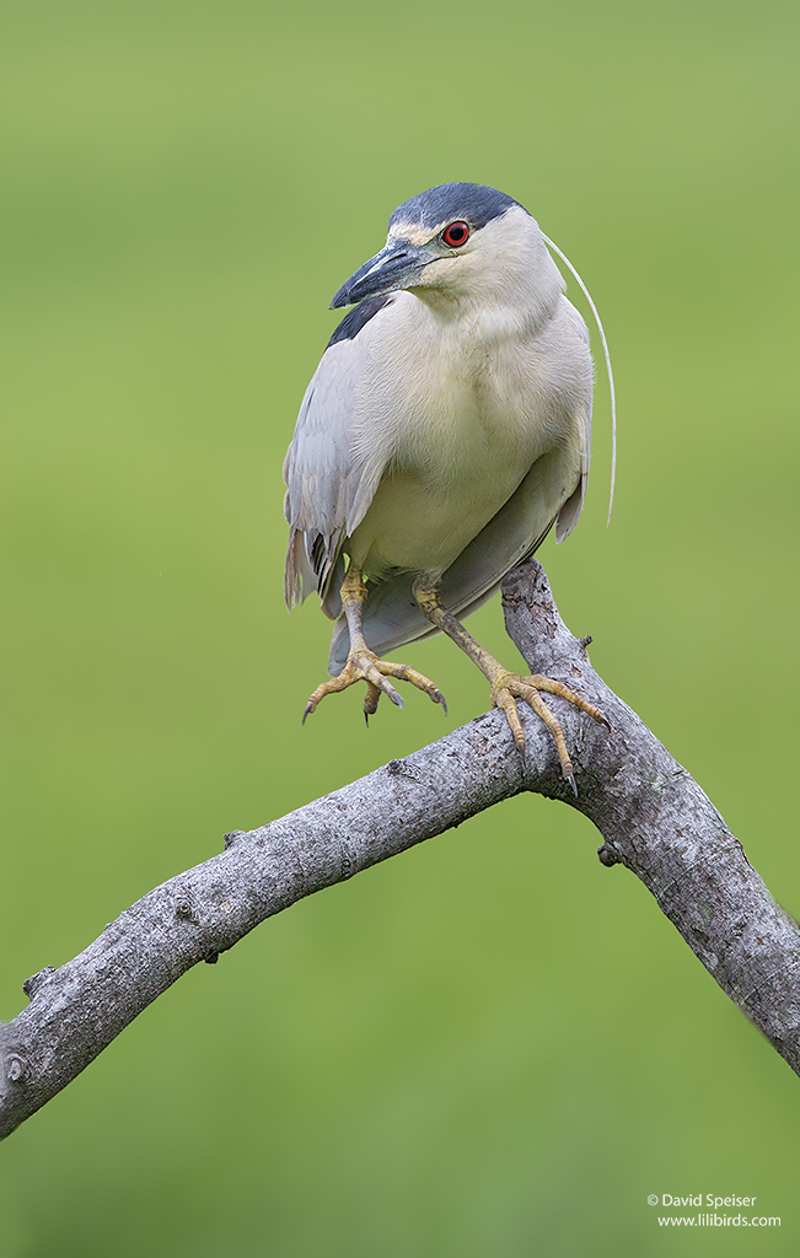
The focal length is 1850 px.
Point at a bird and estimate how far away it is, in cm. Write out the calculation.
Position in the image: (439, 444)
Endpoints: (398, 705), (479, 188)
Size in the image = sqrt((479 - 398)**2 + (705 - 188)**2) = 523 px
Real size ~ 33.0 cm
Depth = focal length * real size / size in the image = 1850 * 33.0 / 523 = 116.7 cm
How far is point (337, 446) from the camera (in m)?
1.183
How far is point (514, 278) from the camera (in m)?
1.122
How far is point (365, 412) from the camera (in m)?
1.156
